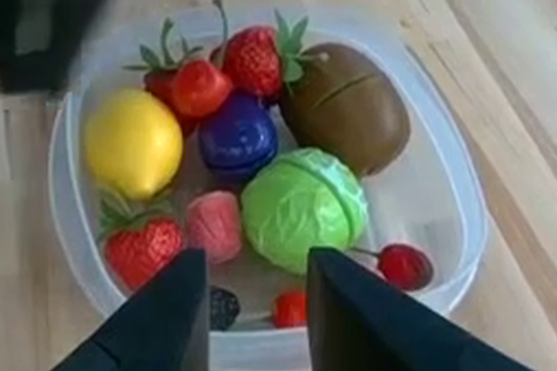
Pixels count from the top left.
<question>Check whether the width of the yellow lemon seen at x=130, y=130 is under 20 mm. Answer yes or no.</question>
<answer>no</answer>
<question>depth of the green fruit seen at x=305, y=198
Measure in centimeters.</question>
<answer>29 cm</answer>
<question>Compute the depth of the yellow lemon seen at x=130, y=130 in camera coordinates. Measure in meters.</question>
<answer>0.31 m</answer>
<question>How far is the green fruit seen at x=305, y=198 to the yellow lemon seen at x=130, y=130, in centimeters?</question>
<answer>8 cm</answer>
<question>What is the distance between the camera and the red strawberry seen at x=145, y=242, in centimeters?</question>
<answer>29 cm</answer>
